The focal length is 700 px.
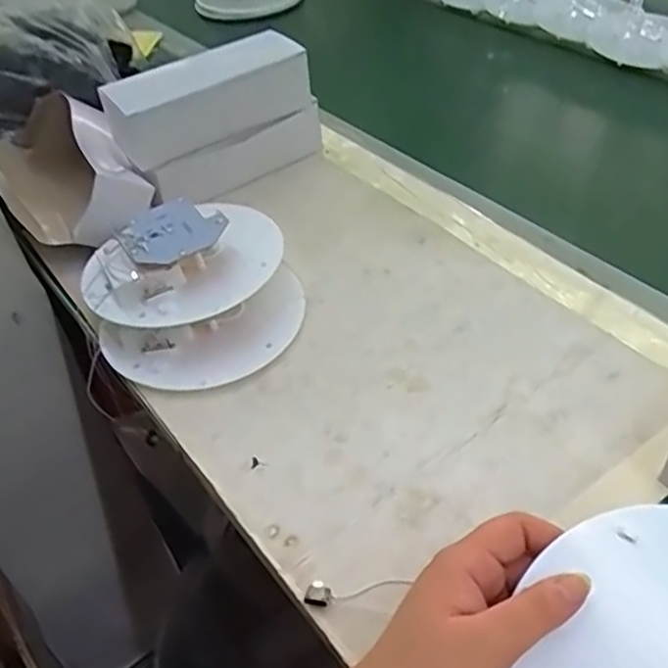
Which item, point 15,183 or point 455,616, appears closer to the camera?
point 455,616

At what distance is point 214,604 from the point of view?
783mm

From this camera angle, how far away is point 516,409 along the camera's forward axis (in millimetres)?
444

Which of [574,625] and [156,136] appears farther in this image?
[156,136]

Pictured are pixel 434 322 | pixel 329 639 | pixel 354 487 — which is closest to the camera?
pixel 329 639

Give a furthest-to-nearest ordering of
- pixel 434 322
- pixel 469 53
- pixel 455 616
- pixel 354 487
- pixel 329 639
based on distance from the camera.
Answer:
pixel 469 53 → pixel 434 322 → pixel 354 487 → pixel 329 639 → pixel 455 616

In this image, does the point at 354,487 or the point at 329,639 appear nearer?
the point at 329,639

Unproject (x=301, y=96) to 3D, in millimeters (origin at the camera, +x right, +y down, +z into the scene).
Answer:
(-29, -207, 608)

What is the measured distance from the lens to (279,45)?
57.1 cm

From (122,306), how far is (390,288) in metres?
0.199

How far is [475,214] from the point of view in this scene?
58.1cm

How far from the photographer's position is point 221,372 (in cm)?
48.6

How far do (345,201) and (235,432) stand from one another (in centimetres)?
25.1

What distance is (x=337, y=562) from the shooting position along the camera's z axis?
1.265ft

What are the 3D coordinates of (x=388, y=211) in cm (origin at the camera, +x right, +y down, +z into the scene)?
(4.6, -10.5, 59.5)

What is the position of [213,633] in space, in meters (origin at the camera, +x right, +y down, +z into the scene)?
(-0.133, 0.329, 0.767)

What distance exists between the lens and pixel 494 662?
0.286 meters

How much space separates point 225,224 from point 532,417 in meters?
0.252

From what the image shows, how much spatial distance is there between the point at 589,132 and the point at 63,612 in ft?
2.781

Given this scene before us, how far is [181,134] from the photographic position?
56.6 centimetres

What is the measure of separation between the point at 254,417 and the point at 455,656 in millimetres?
218

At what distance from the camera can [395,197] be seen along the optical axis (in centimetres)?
60.8

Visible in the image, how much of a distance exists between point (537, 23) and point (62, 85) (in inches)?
21.22
